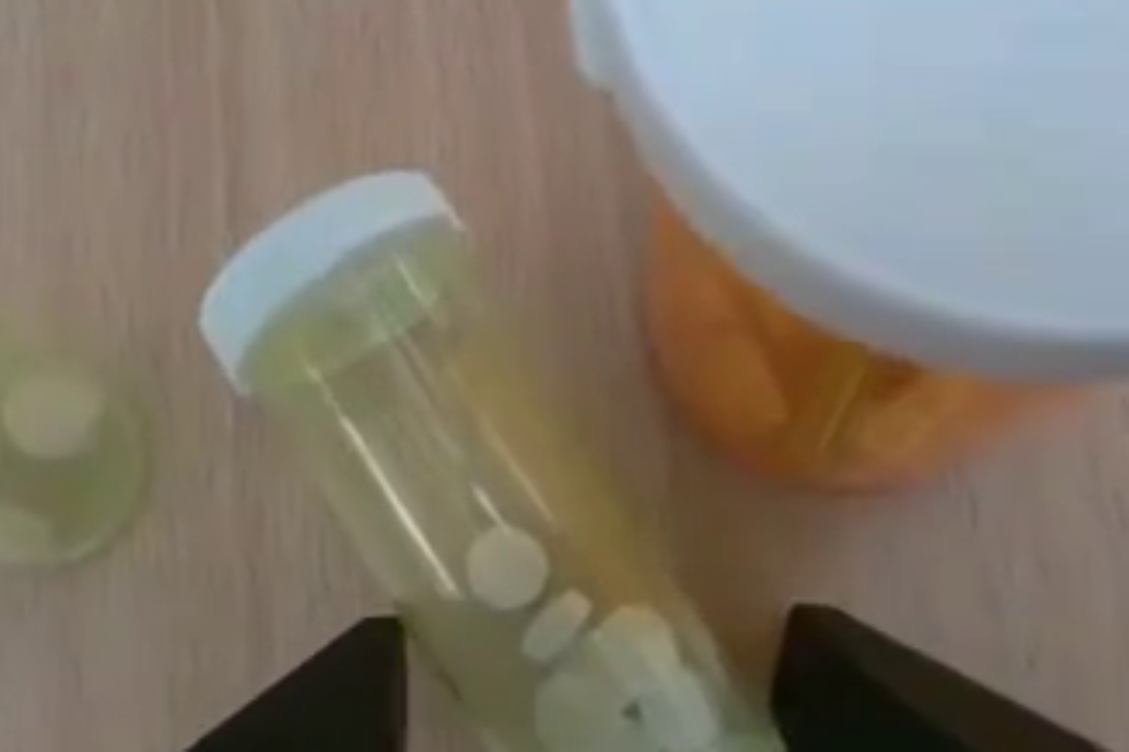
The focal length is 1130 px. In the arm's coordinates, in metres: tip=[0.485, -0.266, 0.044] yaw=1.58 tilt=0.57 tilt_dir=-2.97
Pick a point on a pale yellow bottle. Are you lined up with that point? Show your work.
Pale yellow bottle: at (498, 591)
Going straight down, the gripper lands at: (599, 662)
Gap right in the image ≈ -0.009 m
Gap up in the image ≈ 0.006 m
Image right, in the arm's axes = (cos(yaw), sin(yaw)) = (cos(1.58), sin(1.58)) = (-0.009, 1.000)
Image up, in the arm's axes = (-sin(yaw), cos(yaw)) = (-1.000, -0.009)
Move = gap right × image right + gap up × image up = -0.009 × (-0.009, 1.000) + 0.006 × (-1.000, -0.009) = (-0.006, -0.009) m
New position = tip + move = (0.485, -0.266) + (-0.006, -0.009) = (0.479, -0.275) m
Length of the move = √((-0.006)² + (-0.009)²) = 0.011 m
Lined up (within 0.02 m)? 0.011 < 0.02, so yes
